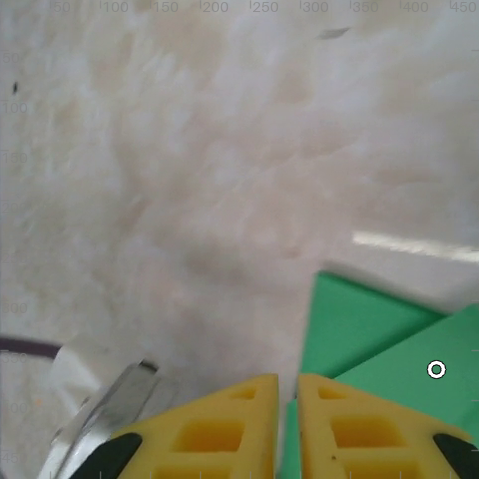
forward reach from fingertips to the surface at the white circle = 28 millimeters
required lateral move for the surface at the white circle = Right
